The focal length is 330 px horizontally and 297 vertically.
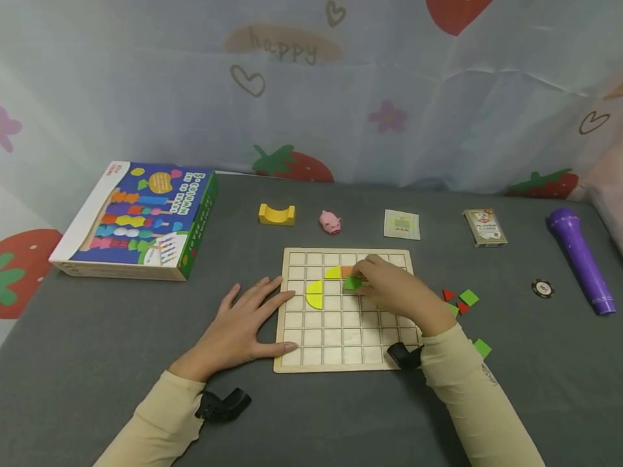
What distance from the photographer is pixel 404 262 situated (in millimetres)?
574

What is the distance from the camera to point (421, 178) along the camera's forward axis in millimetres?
698

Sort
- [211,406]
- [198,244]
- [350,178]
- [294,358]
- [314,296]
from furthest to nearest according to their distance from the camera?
[350,178] > [198,244] > [314,296] > [294,358] > [211,406]

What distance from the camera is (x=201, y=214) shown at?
59.9 centimetres

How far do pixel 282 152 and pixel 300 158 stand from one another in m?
0.04

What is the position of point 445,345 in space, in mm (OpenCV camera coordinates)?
(155, 145, 371)

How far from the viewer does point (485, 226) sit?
0.61 meters

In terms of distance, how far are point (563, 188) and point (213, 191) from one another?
2.413 feet

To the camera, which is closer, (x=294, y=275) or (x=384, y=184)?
(x=294, y=275)

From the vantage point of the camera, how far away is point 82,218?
1.840 ft

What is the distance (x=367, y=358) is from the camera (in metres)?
0.48

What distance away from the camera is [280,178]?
0.71 metres

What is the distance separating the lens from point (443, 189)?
2.347ft

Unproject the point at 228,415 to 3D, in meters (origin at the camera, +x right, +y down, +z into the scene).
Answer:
(-0.099, 0.246, 0.423)

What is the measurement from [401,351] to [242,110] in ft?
1.62

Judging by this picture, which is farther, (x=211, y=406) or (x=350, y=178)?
(x=350, y=178)

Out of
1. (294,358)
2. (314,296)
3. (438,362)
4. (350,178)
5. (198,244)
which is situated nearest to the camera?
(438,362)

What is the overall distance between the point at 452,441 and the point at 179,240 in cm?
49.7

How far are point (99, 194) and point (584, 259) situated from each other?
849mm

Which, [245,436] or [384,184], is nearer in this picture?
[245,436]

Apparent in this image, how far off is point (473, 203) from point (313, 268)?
39.7 centimetres

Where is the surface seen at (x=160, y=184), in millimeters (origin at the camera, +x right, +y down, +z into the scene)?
(-253, -92, 607)

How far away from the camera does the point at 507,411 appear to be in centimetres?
34.9
